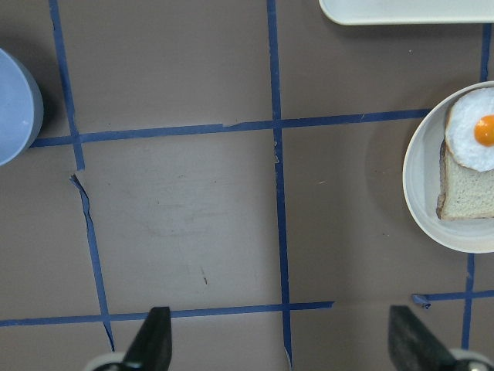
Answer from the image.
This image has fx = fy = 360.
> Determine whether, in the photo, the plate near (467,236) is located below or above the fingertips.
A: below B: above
B
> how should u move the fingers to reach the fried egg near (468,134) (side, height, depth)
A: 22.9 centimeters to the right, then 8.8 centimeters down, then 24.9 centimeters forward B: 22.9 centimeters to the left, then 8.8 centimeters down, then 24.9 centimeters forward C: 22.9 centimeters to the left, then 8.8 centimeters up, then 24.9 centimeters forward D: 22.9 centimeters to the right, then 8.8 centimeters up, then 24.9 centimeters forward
D
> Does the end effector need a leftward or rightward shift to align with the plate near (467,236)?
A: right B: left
A
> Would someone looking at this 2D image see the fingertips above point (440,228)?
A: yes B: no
B
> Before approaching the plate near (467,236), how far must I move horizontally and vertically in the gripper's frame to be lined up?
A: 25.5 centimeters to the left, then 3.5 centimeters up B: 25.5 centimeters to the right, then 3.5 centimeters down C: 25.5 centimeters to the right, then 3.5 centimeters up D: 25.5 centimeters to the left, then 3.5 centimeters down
B
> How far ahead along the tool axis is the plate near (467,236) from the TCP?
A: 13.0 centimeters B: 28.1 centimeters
B
